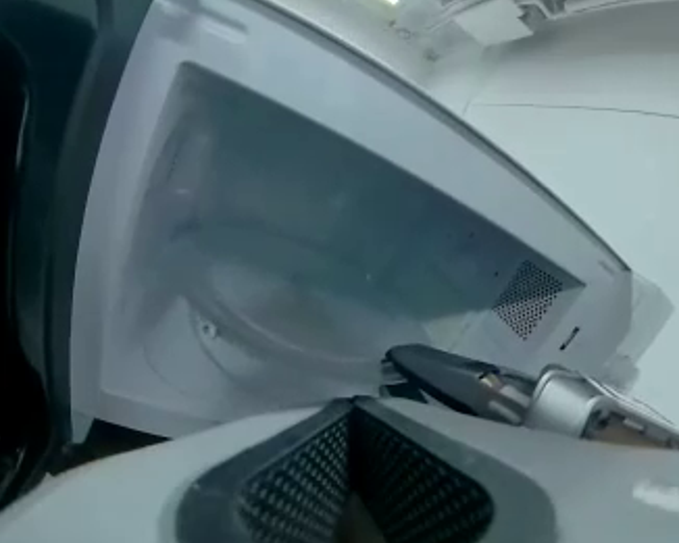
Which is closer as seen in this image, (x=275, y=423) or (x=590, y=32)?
(x=275, y=423)

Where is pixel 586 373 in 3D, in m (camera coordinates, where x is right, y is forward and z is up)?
(0.202, 0.215, -0.087)

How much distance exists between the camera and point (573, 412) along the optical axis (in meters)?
0.118

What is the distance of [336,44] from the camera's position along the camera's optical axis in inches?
3.91

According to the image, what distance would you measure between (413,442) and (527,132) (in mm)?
3029

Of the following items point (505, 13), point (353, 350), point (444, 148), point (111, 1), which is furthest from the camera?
point (505, 13)

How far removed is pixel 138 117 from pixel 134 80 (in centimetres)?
1.4

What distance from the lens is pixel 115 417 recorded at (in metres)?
0.164

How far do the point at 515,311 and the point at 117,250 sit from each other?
0.286 meters

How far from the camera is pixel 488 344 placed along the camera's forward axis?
26.8cm

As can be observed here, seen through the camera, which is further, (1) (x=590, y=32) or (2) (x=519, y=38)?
(2) (x=519, y=38)

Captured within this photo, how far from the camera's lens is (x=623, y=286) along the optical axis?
8.05 inches

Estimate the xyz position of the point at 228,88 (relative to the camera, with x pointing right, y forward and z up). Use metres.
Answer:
(-0.043, 0.106, 0.070)

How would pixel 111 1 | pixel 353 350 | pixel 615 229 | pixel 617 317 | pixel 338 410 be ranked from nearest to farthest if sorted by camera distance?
pixel 111 1 < pixel 338 410 < pixel 617 317 < pixel 353 350 < pixel 615 229

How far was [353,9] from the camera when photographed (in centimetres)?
378.7

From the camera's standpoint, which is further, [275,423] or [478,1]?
[478,1]

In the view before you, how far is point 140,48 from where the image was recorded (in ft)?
0.274

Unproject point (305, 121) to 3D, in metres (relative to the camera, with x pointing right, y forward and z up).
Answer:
(-0.014, 0.116, 0.060)

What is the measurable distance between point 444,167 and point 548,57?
351.9 centimetres

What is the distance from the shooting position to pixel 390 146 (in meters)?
0.125

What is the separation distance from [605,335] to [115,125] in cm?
33.7

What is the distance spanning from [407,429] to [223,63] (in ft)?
0.451

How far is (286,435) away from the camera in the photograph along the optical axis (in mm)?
85
